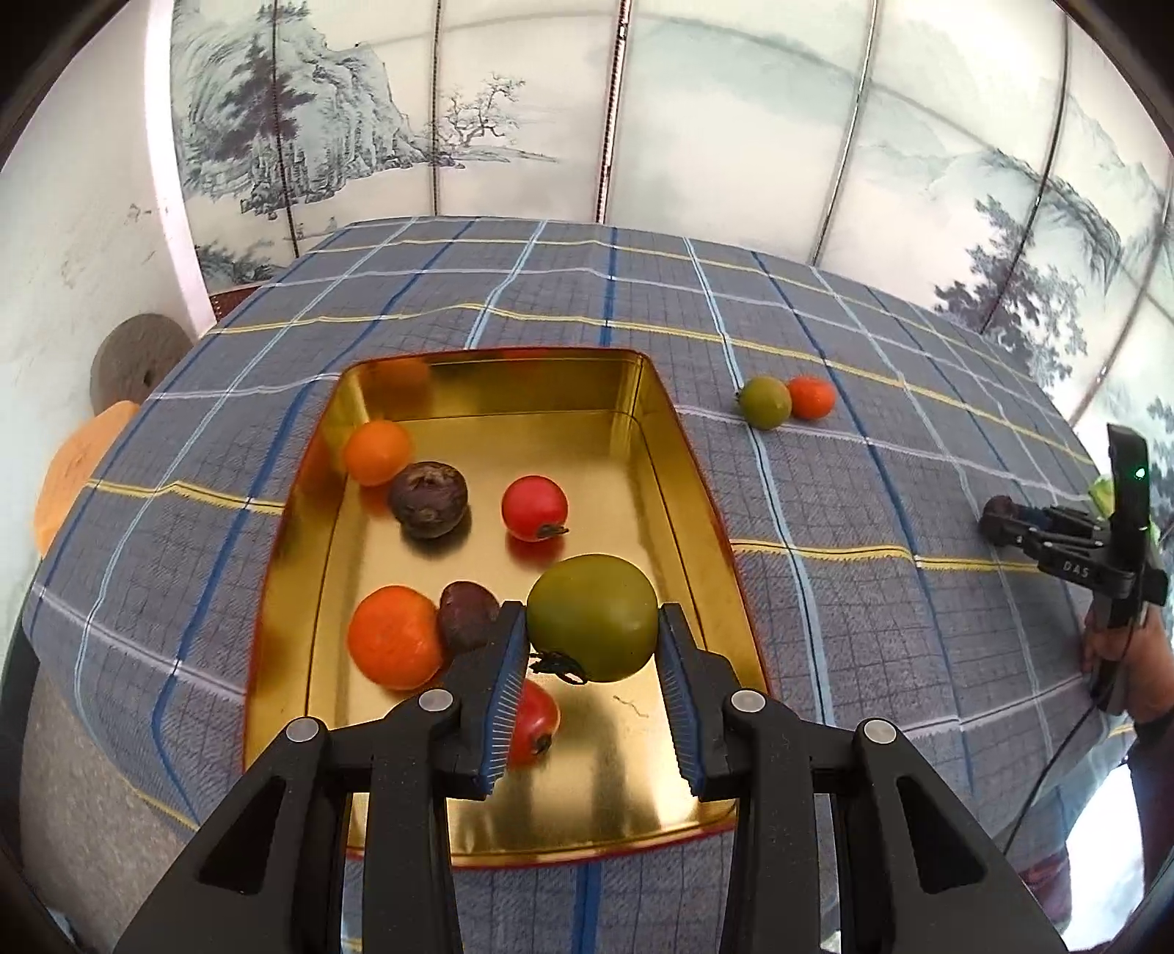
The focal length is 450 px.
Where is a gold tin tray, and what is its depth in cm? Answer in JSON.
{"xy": [588, 419], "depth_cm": 27.6}
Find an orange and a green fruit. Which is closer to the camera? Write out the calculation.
Orange: pixel (393, 637), depth ≈ 14.7 cm
Green fruit: pixel (593, 607), depth ≈ 10.5 cm
Depths: 10.5 < 14.7
Answer: green fruit
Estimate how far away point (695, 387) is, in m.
0.316
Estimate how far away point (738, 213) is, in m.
0.790
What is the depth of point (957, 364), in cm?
45.1
